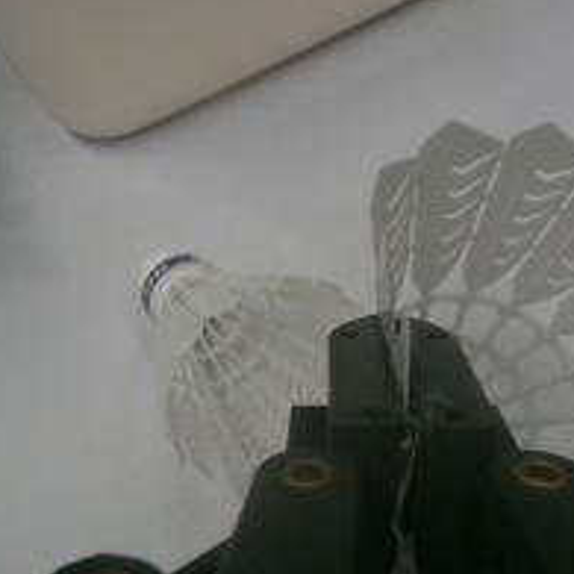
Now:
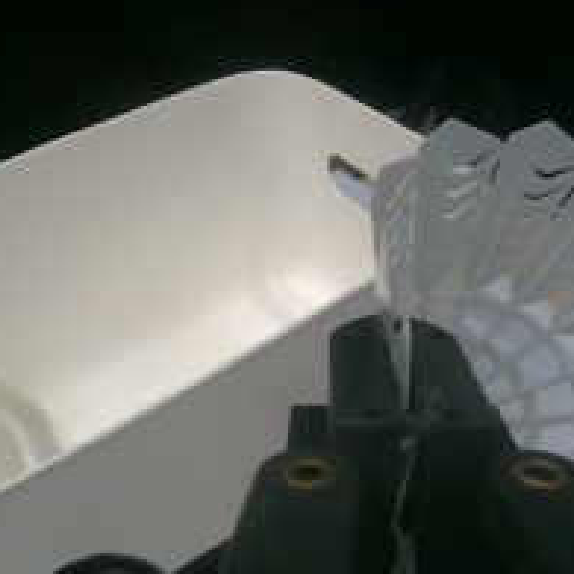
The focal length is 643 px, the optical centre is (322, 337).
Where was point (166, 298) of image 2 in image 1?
out of view
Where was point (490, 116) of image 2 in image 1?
out of view
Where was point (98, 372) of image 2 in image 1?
out of view
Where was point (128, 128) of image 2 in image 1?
out of view
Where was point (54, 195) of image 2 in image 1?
out of view
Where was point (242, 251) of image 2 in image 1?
out of view
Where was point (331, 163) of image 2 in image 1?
out of view
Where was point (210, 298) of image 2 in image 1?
out of view
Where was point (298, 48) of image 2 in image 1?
out of view
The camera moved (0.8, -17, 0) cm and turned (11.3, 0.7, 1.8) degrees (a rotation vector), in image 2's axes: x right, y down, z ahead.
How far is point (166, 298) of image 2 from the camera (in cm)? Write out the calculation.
In image 1: out of view, so can't triangulate
Depth ≈ 40.9 cm
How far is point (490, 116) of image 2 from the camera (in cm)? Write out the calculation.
In image 1: out of view, so can't triangulate
Depth ≈ 147.3 cm
